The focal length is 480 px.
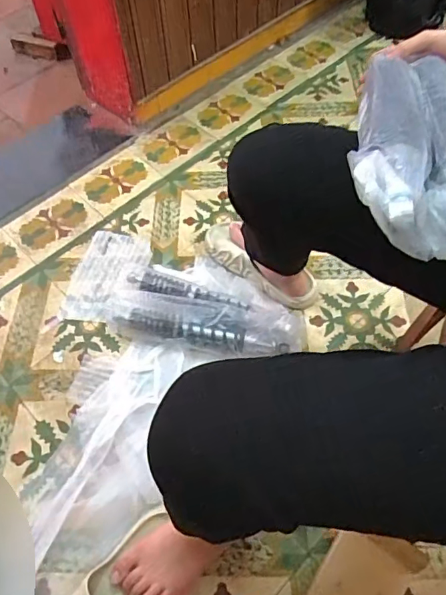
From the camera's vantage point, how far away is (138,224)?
3.725 feet

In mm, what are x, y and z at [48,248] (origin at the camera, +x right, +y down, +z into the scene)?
(-410, -117, 1107)

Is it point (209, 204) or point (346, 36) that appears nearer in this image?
point (209, 204)

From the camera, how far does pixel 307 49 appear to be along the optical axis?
1469 millimetres

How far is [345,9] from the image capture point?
1.543m

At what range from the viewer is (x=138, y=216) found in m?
1.147

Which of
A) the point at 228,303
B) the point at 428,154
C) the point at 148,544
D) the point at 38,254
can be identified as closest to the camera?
the point at 428,154

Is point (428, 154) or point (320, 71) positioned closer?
point (428, 154)

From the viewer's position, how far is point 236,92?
137.6cm

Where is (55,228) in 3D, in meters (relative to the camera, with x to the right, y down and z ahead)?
(-0.403, -0.168, 1.129)

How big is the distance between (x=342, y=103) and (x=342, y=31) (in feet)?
1.255

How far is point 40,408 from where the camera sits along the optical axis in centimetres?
90.6

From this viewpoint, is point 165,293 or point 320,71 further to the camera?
point 320,71

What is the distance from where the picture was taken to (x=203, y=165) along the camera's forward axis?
1.232m

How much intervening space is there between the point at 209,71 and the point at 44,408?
101.2cm

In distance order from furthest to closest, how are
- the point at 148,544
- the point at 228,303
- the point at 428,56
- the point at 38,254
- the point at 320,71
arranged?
the point at 320,71
the point at 38,254
the point at 228,303
the point at 148,544
the point at 428,56

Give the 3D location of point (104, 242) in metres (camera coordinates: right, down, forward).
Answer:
(-0.277, -0.131, 1.106)

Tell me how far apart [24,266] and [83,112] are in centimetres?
47.6

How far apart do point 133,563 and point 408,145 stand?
685 mm

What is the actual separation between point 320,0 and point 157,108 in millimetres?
689

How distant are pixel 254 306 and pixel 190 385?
56.0 centimetres

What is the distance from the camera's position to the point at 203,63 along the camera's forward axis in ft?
4.322

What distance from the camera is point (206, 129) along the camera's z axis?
1.280 metres
